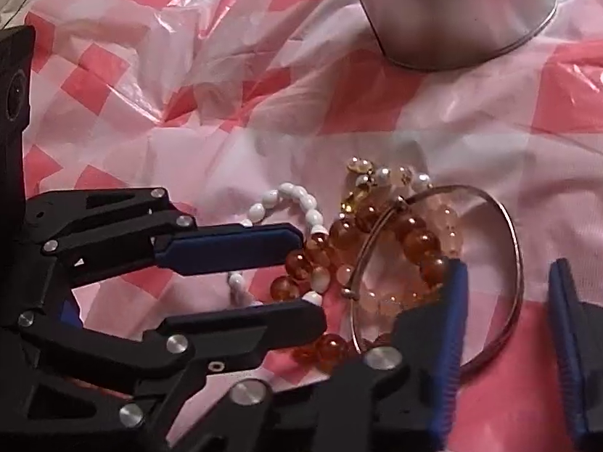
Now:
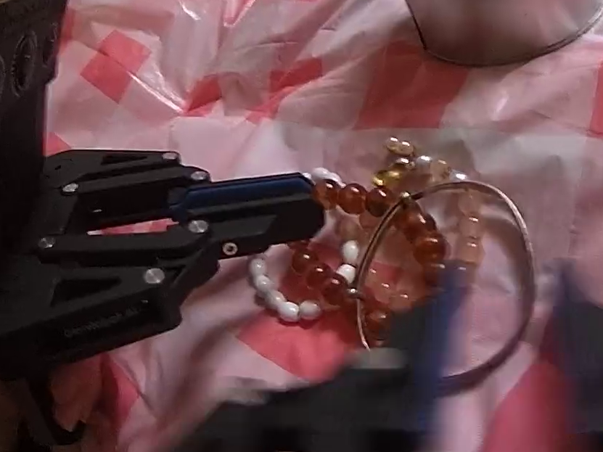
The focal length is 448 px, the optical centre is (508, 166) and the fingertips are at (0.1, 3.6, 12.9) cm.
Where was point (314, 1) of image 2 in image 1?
[283, 12]
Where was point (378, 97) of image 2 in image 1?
[341, 103]
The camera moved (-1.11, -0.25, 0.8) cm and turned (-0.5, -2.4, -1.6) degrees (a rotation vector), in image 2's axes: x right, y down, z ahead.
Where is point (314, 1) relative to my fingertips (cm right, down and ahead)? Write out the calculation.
Same point in image 1: (283, 12)
Lens distortion: too large to triangulate
Estimated depth ≈ 26.5 cm
Right of the camera ≈ -13.0 cm
Down from the camera ≈ -11.0 cm
Offset = (right, down, depth) − fingertips = (-13.0, -11.0, 26.5) − (0.1, 3.6, 12.9) = (-13.1, -14.6, 13.6) cm
If I closed now, would that point be between the fingertips? no
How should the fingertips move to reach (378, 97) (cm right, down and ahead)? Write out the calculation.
Same point in image 1: (341, 103)
Lens distortion: too large to triangulate
Estimated depth ≈ 19.9 cm
Right of the camera ≈ -6.0 cm
Down from the camera ≈ -3.2 cm
Offset = (right, down, depth) − fingertips = (-6.0, -3.2, 19.9) − (0.1, 3.6, 12.9) = (-6.1, -6.8, 7.0) cm
If I closed now, would that point be between the fingertips? no
